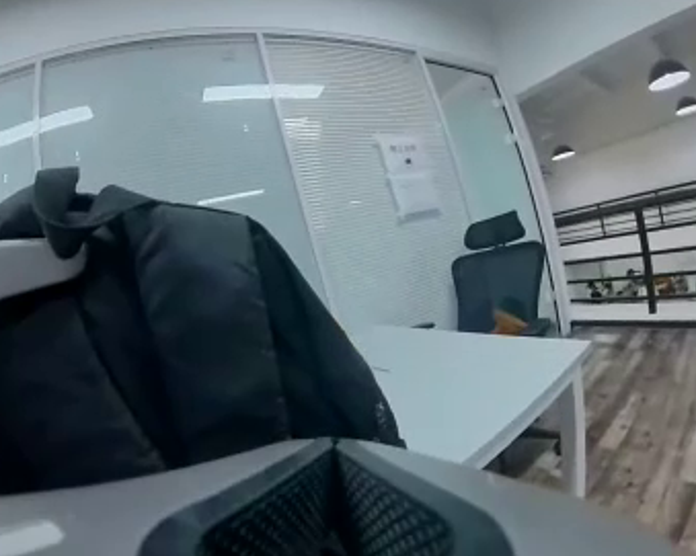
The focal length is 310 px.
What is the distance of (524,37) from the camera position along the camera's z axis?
6.823ft

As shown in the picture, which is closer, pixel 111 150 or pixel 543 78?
pixel 111 150

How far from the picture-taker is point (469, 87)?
2.24m

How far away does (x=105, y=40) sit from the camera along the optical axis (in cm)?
102.2

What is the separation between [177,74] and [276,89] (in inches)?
19.29

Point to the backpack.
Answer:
(157, 355)

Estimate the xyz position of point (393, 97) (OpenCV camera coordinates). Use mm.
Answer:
(286, -1123, 1777)

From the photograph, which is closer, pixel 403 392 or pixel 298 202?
pixel 403 392

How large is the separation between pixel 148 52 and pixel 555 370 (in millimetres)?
1978

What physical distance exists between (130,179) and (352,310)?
3.819 feet

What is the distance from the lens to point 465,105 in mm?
2185

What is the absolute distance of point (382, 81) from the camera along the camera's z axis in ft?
5.77

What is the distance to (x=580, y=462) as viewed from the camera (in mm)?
649

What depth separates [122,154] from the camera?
3.564 feet

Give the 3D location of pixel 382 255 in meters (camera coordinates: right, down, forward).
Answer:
(0.184, -0.120, 1.624)

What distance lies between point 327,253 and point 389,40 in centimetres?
154.2

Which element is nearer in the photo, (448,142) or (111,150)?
(111,150)

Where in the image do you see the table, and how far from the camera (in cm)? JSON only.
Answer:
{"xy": [477, 370], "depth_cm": 71.9}

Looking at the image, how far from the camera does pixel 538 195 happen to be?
7.930ft
